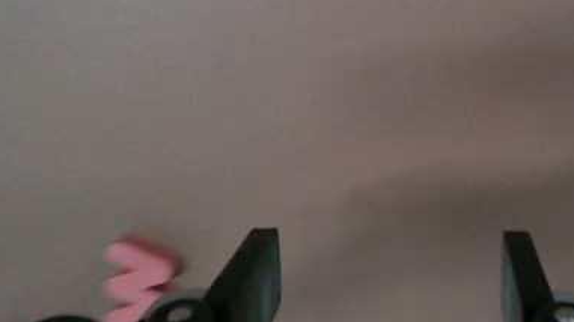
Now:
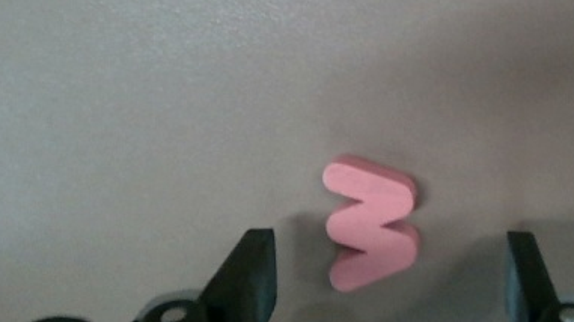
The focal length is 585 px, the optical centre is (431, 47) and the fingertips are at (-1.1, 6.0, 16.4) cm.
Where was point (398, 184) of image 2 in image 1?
[163, 259]
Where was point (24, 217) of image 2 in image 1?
out of view
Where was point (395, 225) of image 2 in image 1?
[158, 287]
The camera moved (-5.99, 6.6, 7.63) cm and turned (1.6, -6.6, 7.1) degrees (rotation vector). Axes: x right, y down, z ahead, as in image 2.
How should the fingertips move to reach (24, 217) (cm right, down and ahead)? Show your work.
Same point in image 1: out of view, so can't triangulate
Estimated depth ≈ 17.2 cm
Right of the camera ≈ -12.1 cm
Down from the camera ≈ 5.1 cm
From the fingertips = (right, down, depth) - fingertips = (-12.1, 5.1, 17.2) - (-1.1, 6.0, 16.4) = (-11.0, -0.9, 0.8) cm
If I closed now, would that point be between the fingertips? no
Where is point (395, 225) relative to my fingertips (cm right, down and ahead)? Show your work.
Same point in image 1: (158, 287)
Lens distortion: small
Without the rotation = (158, 287) rotated by (-1.6, 6.6, -7.1) degrees = (264, 323)
Shift in x = 264 - 395 = -131 px
Pixels from centre = 264 - 431 = -167 px
Depth = (focal length * move right - pixels from centre * move ahead) / shift = (585 * (-5.99) - (-167) * 7.63) / (-131) = (-3504.15 - (-1274.21)) / (-131) = -2229.94 / (-131) = 17.0 cm
Right of the camera = (x - centre x) * depth / focal length = (395 - 431) * 17.0 / 585 = -1.0 cm
Down from the camera = (y - centre y) * depth / focal length = (225 - 47) * 17.0 / 585 = 5.2 cm
From the fingertips = (right, down, depth) - fingertips = (-1.0, 5.2, 17.0) - (-1.1, 6.0, 16.4) = (0.1, -0.8, 0.6) cm
If I closed now, would that point be between the fingertips? maybe
